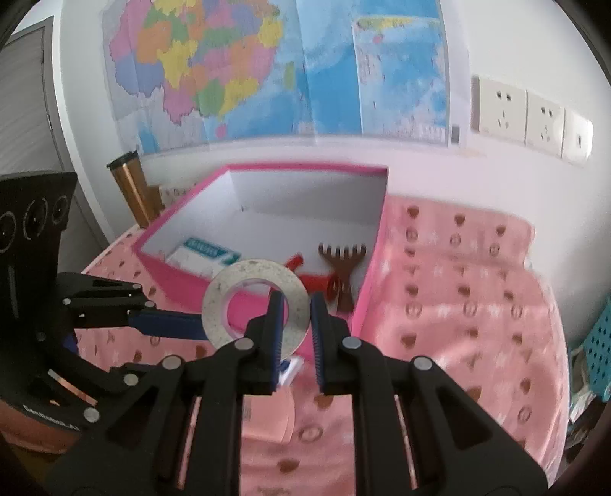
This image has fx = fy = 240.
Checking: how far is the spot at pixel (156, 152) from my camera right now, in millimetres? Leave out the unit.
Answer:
546
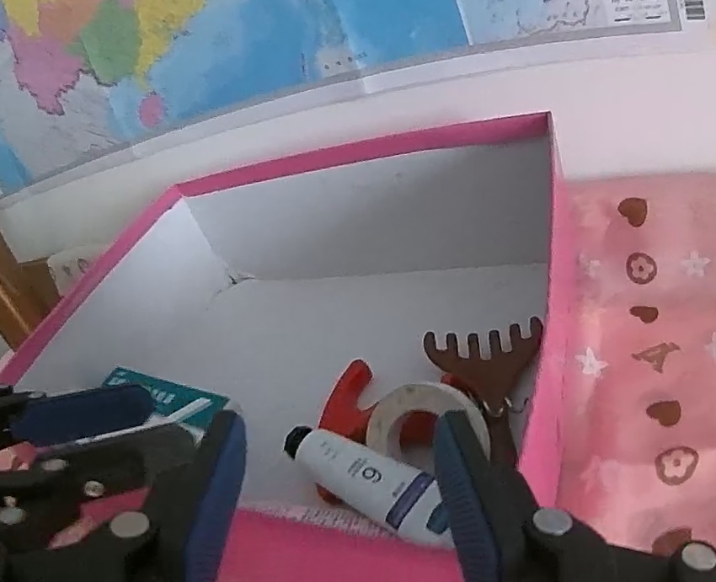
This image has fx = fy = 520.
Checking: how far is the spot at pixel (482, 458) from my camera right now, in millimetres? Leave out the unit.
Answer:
96
